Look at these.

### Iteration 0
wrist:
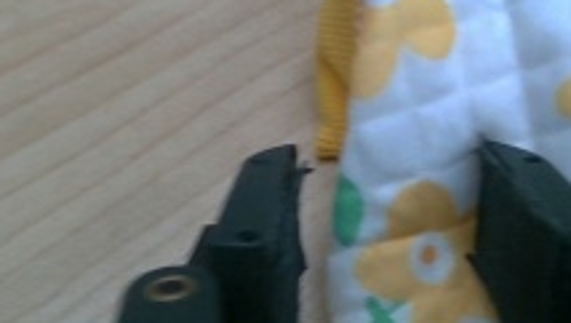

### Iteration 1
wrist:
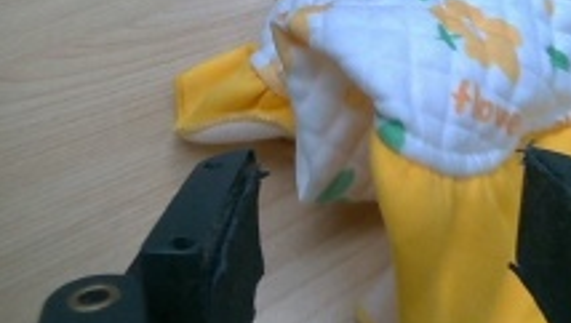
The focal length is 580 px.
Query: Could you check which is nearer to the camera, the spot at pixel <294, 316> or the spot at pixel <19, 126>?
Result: the spot at pixel <294, 316>
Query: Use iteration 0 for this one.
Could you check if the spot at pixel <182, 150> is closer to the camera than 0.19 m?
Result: yes
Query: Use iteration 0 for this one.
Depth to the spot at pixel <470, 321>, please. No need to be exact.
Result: 0.09 m
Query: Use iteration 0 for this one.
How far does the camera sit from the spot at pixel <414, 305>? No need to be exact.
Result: 0.10 m
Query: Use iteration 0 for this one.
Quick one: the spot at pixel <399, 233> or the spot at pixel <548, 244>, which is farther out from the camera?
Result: the spot at pixel <399, 233>
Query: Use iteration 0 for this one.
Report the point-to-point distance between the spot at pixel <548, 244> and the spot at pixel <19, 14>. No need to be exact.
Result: 0.14 m
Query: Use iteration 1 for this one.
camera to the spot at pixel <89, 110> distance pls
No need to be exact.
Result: 0.22 m
